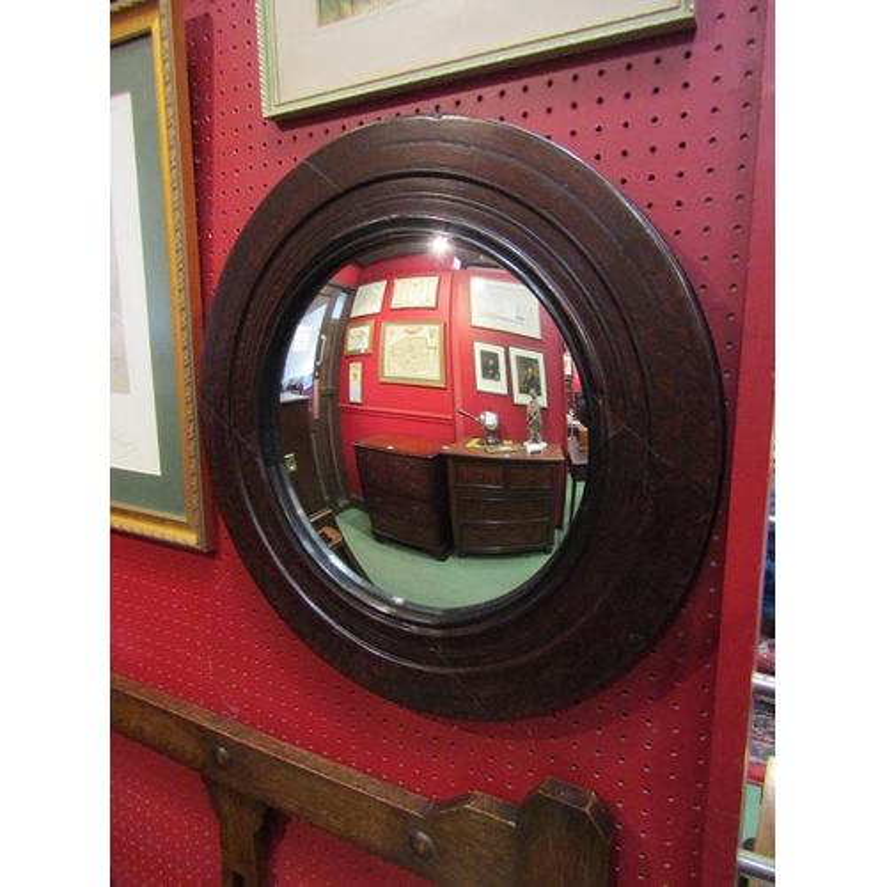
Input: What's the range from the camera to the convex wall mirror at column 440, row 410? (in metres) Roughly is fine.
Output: 0.55 m
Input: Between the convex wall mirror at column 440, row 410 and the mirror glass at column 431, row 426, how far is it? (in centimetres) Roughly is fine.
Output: 2 cm
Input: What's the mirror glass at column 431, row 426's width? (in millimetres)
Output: 338 mm
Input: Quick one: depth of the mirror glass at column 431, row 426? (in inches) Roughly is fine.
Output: 22 in
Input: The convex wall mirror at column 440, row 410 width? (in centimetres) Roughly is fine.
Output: 53 cm
